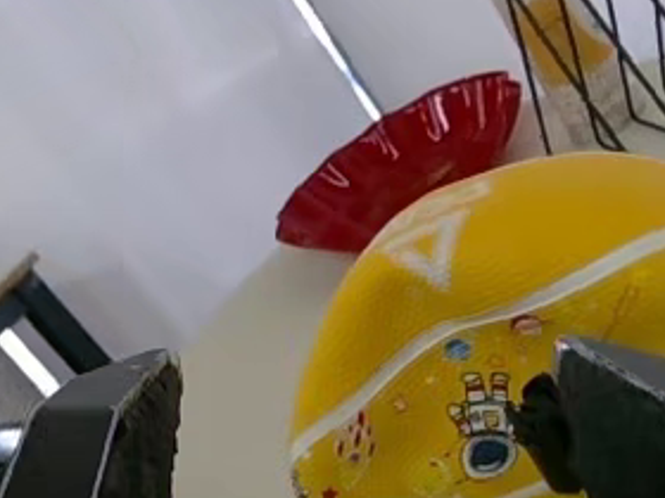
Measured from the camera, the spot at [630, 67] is 61.2 centimeters away.
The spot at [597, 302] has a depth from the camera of 24.6 centimeters.
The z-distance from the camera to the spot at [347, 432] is 27.6 centimeters.
